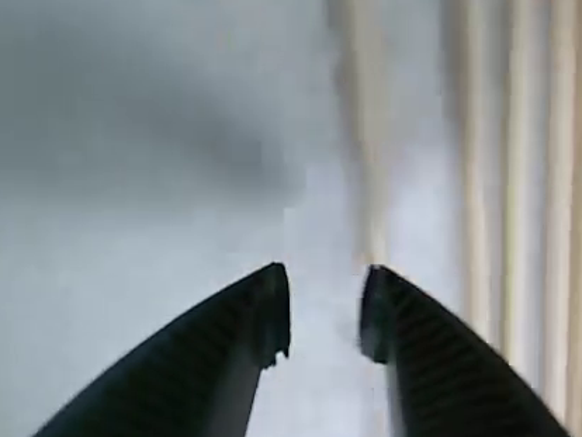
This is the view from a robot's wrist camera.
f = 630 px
the surface at [97, 408] camera depth = 9 centimeters
range to the surface at [437, 54] = 14 centimeters
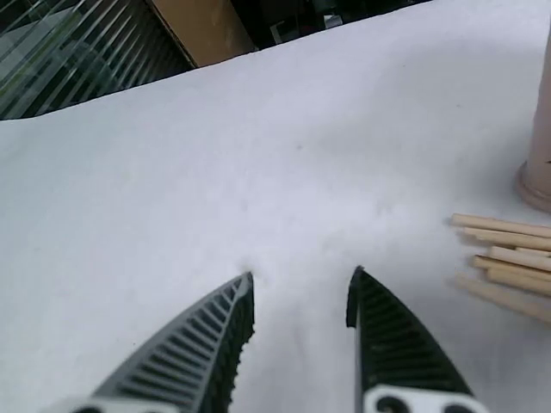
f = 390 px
the surface at [221, 89] camera depth = 37 centimeters
range to the surface at [89, 227] = 32 centimeters
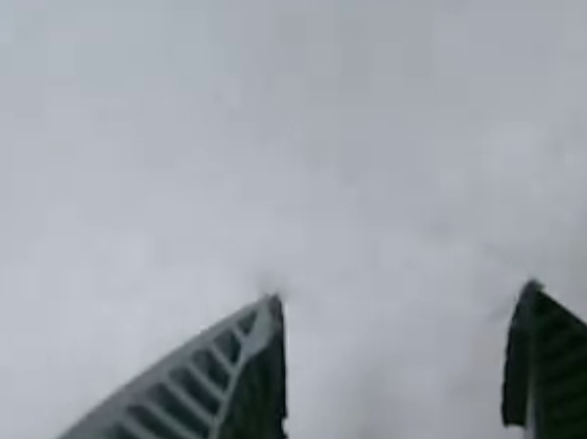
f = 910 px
the surface at [262, 150] camera depth = 26 centimeters
range to the surface at [430, 211] = 23 centimeters
